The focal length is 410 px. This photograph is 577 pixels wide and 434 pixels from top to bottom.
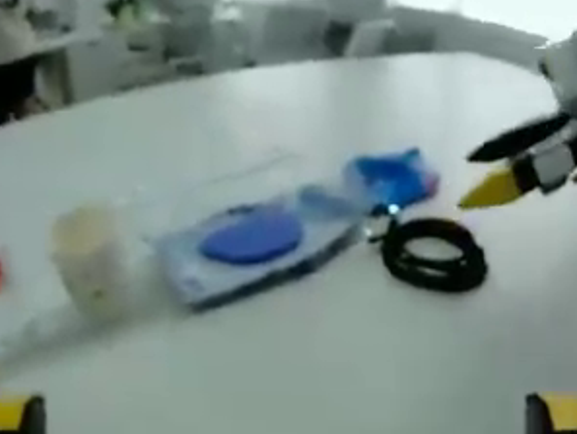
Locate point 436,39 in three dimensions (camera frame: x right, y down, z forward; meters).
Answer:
(0.971, -1.163, 2.416)

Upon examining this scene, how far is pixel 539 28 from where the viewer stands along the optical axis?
6.078 feet

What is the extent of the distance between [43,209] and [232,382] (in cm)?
36.1

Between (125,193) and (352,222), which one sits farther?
(125,193)

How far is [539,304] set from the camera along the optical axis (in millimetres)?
333

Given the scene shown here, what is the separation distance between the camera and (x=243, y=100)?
865mm

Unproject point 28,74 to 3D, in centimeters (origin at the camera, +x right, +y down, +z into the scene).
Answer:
(-159.9, -88.3, 206.9)

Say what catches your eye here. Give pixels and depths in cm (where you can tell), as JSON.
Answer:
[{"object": "pale cup", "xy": [88, 257], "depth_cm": 26.9}, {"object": "blue disc", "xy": [253, 240], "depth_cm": 39.4}, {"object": "coiled black cable", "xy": [436, 253]}, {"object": "white round table", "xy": [307, 411], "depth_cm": 25.0}, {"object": "blue packet", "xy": [393, 178], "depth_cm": 50.6}]

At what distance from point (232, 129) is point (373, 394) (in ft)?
1.770

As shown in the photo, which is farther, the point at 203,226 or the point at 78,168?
the point at 78,168

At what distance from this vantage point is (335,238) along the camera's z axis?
0.394 m

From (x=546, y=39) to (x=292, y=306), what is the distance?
2350mm

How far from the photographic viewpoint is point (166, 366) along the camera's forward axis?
0.276 metres

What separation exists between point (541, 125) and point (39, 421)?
400 mm

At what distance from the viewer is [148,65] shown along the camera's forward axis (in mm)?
2850

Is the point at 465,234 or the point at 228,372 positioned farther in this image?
the point at 465,234

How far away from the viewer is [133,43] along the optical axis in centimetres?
274.3

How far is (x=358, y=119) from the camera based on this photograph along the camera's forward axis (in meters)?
0.766
